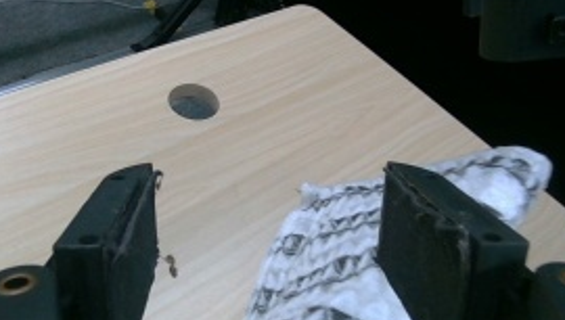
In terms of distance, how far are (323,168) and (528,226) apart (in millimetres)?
201

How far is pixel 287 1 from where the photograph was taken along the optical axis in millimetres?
1395

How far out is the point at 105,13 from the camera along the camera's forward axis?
1419 mm

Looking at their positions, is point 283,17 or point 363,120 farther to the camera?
point 283,17

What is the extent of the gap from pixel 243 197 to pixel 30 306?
1.039 feet

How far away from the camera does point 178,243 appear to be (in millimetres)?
329

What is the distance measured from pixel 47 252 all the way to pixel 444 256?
0.290 m

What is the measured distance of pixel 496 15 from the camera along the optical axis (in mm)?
162

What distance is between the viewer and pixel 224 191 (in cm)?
37.2

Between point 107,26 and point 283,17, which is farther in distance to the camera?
point 107,26

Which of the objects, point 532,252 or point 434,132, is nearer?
point 532,252

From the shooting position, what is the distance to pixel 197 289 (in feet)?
1.025

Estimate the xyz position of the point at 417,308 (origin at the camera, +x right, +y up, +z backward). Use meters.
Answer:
(0.025, -0.028, -0.089)

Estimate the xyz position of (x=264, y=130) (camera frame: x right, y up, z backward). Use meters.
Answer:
(-0.018, 0.028, -0.429)

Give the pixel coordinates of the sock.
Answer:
[335,300]

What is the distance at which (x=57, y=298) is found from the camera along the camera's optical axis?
0.061 meters

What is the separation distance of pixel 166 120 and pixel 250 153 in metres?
0.082

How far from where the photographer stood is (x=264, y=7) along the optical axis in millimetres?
1442
